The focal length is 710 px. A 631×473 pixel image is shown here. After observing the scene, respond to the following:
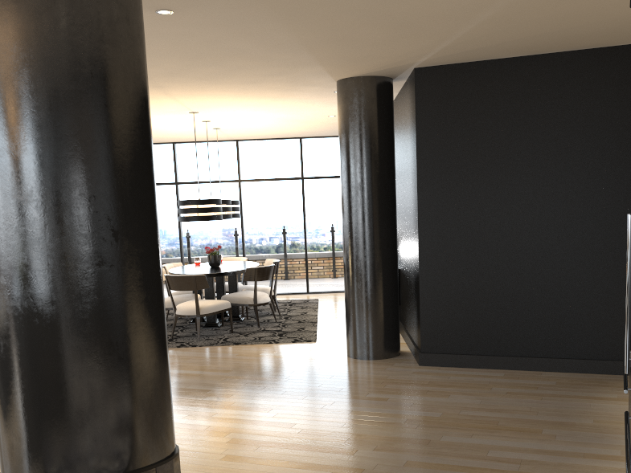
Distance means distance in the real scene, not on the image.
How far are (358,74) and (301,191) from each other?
591 centimetres

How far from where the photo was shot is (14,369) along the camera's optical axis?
3.44 metres

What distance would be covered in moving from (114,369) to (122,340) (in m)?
0.15

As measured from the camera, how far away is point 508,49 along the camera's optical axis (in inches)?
232

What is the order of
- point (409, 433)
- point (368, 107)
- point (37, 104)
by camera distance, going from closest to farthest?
1. point (37, 104)
2. point (409, 433)
3. point (368, 107)

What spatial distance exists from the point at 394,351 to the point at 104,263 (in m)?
4.10

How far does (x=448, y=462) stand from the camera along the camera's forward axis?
13.3ft

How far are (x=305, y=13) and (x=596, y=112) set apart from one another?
275 centimetres

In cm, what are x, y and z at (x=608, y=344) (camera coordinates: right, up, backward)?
(252, -93, -597)

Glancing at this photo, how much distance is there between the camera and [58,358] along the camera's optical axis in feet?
11.3

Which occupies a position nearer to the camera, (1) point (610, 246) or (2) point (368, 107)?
(1) point (610, 246)

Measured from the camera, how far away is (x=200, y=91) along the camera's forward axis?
740cm

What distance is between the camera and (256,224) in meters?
12.6

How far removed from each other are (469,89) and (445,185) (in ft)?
2.77

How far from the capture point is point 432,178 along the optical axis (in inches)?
256

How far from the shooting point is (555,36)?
548 centimetres

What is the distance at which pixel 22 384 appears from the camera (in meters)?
3.44

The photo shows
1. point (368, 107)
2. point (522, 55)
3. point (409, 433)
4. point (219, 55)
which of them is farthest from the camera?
point (368, 107)

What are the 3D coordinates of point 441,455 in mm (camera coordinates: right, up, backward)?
(769, -1335, -4195)

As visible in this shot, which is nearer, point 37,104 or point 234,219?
point 37,104

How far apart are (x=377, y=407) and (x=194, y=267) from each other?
16.7 ft

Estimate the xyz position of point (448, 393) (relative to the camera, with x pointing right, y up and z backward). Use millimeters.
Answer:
(1079, -1264, -5611)

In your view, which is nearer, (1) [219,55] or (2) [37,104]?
(2) [37,104]
